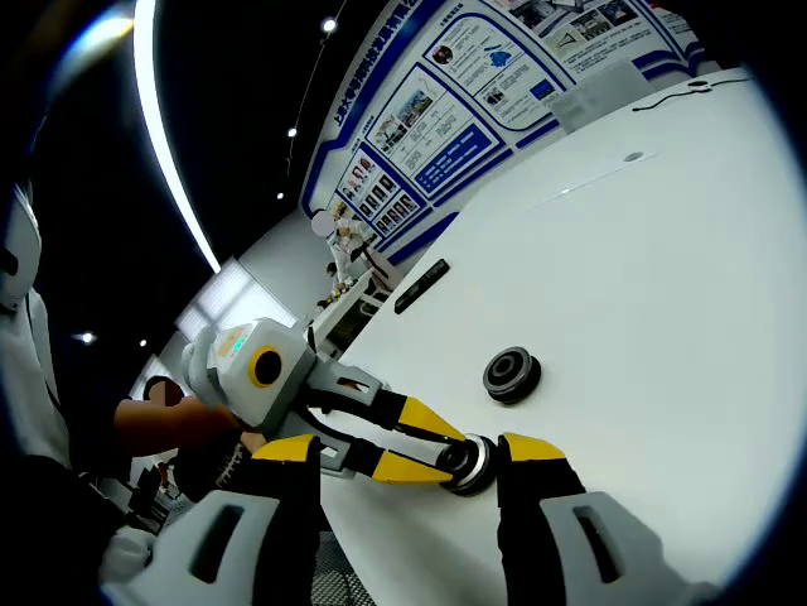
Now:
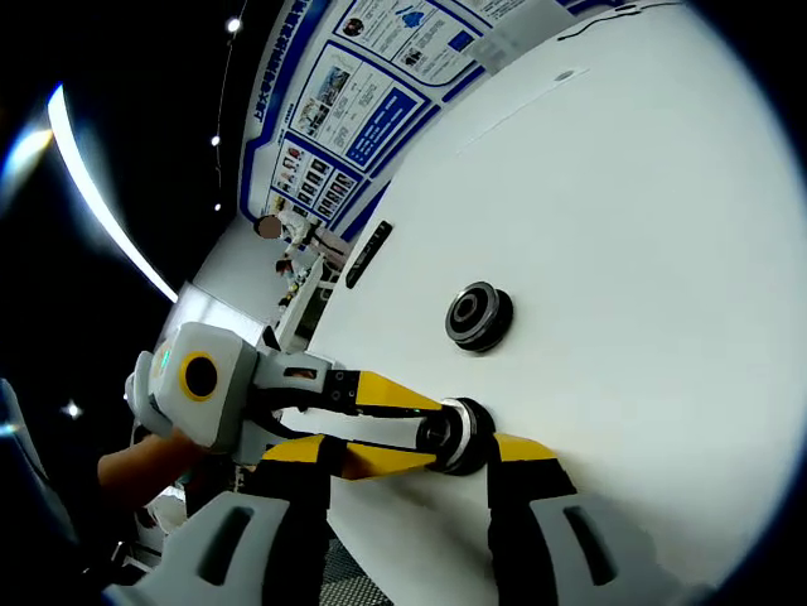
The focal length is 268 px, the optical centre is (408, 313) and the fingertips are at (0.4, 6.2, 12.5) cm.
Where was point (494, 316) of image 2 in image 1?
[525, 378]
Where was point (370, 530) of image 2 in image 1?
[367, 532]
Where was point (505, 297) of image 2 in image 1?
[536, 363]
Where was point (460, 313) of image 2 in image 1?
[498, 369]
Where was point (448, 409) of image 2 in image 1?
[469, 442]
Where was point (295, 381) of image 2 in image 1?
[347, 391]
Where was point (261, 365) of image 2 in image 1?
[317, 368]
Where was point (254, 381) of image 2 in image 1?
[307, 381]
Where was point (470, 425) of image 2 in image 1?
[484, 458]
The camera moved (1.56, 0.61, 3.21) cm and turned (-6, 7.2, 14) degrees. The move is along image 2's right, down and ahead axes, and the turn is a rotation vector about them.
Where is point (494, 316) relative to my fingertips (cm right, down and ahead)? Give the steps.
In image 1: (525, 378)
Lens distortion: small
With the camera's turn undone = (525, 378) rotated by (6, -7.2, -14) degrees = (494, 323)
Parallax in y = 323 - 316 = 7 px, too small to triangulate
Depth by eye ≈ 14.7 cm
Right of the camera ≈ 4.9 cm
Down from the camera ≈ 0.2 cm
From the fingertips = (right, down, depth) - fingertips = (4.9, 0.2, 14.7) - (0.4, 6.2, 12.5) = (4.5, -6.0, 2.2) cm
Between the fingers? no
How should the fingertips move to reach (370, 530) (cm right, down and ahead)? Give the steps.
In image 1: (367, 532)
Lens distortion: too large to triangulate
Depth by eye ≈ 15.1 cm
Right of the camera ≈ -2.9 cm
Down from the camera ≈ 16.3 cm
From the fingertips = (right, down, depth) - fingertips = (-2.9, 16.3, 15.1) - (0.4, 6.2, 12.5) = (-3.3, 10.1, 2.6) cm
Between the fingers? no
